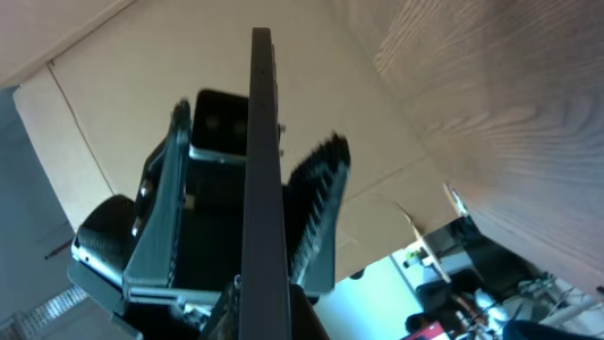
What's the camera depth reading for point <88, 145> in cm? Round it.
=> It's about 82 centimetres away.
Tell me the distance from the viewpoint to point <567, 112>. Answer in cm. Round it.
=> 30 centimetres, roughly.
Of point <501, 18> and point <261, 244>, which has the smaller depth?
=> Point <261, 244> is nearer.
Guess how far point <588, 121> is from the lens. Answer in cm. Round it.
=> Its depth is about 29 centimetres.
